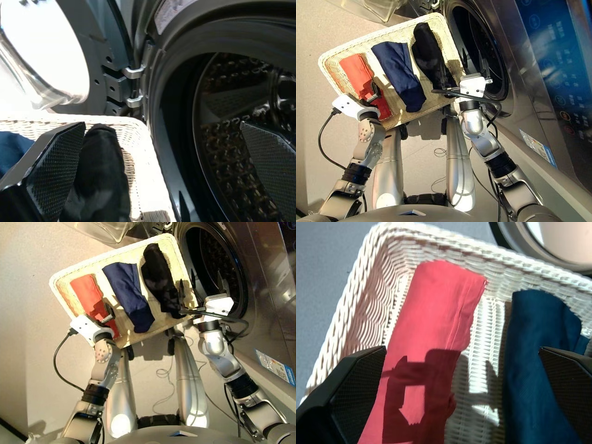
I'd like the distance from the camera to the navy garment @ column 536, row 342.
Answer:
19.5 centimeters
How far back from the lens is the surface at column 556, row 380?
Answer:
9.1 centimeters
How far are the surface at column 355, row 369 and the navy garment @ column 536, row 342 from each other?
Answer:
18.3 centimeters
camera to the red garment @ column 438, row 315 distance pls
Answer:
18.5 centimeters
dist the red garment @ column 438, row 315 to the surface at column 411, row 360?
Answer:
5.3 centimeters
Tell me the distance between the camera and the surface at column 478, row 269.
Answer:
22.0 centimeters
